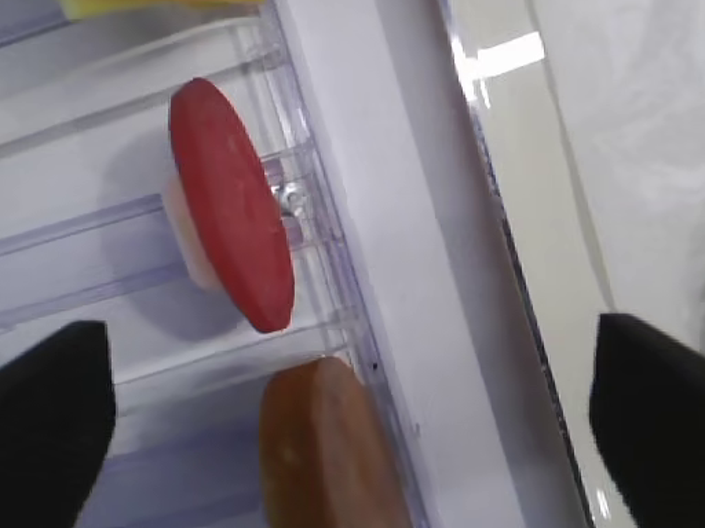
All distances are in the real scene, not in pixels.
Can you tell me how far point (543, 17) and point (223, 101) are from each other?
119 millimetres

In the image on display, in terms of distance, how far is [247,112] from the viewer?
25.9 centimetres

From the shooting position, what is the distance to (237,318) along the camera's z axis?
0.27 meters

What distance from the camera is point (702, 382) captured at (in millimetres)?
93

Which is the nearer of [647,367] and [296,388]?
[647,367]

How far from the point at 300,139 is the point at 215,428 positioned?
0.400 feet

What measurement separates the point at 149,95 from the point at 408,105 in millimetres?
102

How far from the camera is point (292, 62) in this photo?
254mm

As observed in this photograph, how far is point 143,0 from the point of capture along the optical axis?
194mm

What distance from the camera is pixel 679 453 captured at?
0.10 m

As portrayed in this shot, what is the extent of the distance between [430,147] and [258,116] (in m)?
0.07

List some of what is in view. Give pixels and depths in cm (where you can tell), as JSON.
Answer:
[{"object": "upright flat red tomato slice", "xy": [230, 223], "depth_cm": 19.0}, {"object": "clear plastic bin", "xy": [58, 241]}, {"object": "brown bun", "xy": [327, 476], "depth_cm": 18.3}]

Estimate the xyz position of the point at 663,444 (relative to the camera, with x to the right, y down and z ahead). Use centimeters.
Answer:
(4.5, 2.6, 10.0)

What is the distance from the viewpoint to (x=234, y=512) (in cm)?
28.5

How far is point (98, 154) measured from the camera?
0.27 meters

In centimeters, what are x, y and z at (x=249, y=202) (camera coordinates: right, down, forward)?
(-3.3, -2.0, 21.5)

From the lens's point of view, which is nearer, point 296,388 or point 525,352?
point 296,388
